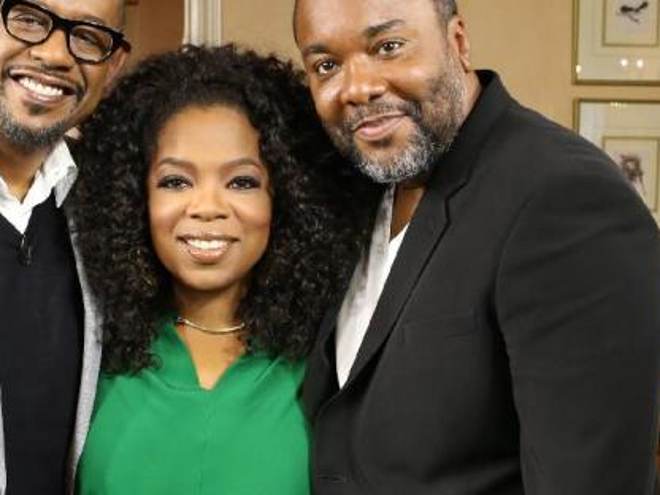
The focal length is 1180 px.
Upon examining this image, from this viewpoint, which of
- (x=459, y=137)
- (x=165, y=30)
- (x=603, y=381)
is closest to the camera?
(x=603, y=381)

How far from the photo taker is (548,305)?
132 cm

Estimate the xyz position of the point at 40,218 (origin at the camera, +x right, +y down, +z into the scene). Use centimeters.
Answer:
(-43, -4, 175)

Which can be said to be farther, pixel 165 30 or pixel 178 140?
pixel 165 30

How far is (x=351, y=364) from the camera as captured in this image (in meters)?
1.65

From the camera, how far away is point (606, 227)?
134 centimetres

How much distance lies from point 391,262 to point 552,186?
14.5 inches

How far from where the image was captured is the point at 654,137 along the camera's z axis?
528cm

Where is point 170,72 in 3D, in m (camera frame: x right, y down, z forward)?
(-0.25, -0.28, 1.89)

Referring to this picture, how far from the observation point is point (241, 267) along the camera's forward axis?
1784 millimetres

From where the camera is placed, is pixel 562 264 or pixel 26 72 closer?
pixel 562 264

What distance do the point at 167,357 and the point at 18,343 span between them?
0.89 ft

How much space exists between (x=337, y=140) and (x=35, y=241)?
0.46m

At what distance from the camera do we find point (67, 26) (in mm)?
1672

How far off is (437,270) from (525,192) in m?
0.15

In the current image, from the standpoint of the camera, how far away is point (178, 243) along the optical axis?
176 centimetres

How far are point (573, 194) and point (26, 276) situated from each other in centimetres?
77

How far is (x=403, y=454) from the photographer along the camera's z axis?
146 centimetres

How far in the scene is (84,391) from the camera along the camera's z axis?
167 cm

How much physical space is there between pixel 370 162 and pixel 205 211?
10.9 inches

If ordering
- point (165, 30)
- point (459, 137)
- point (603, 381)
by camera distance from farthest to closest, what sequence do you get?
point (165, 30)
point (459, 137)
point (603, 381)

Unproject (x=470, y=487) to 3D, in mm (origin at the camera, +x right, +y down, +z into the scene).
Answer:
(170, 292, 1435)
